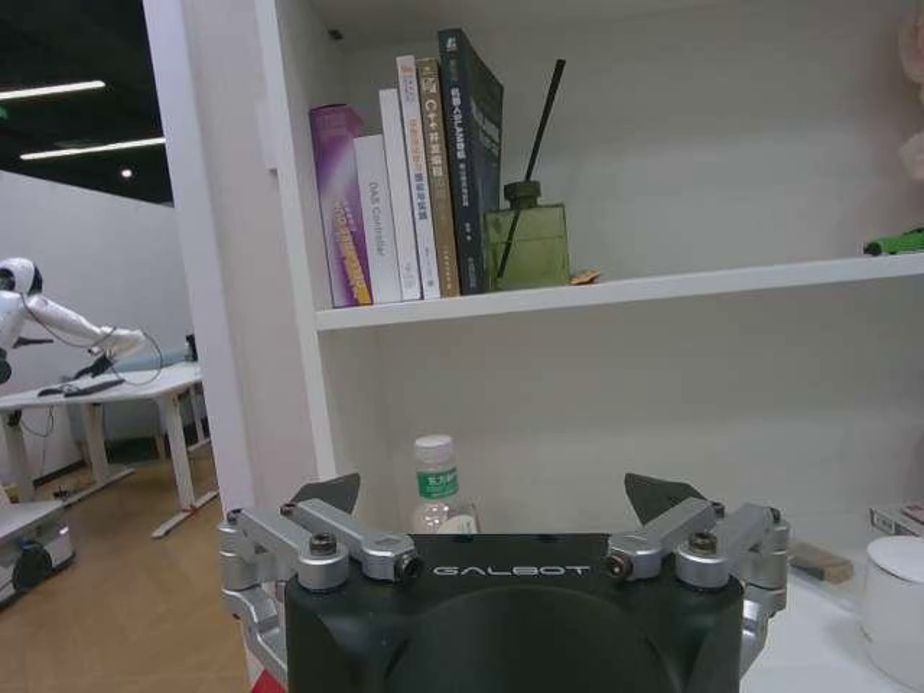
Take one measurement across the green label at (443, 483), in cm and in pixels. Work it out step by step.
Physical size ≈ 3.8 cm
Edges: (419, 485), (457, 482)
Size in pixels = √((457 - 419)² + (485 - 482)²) = 38 px
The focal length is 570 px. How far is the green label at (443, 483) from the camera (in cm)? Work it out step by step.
Distance = focal length · physical size / size in pixels = 570 · 3.8 / 38 = 57.0 cm
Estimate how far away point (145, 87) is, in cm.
550.7
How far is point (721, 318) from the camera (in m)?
0.745
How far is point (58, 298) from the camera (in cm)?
406.2
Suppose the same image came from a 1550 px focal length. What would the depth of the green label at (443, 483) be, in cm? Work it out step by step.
Distance = focal length · physical size / size in pixels = 1550 · 3.8 / 38 = 155.0 cm
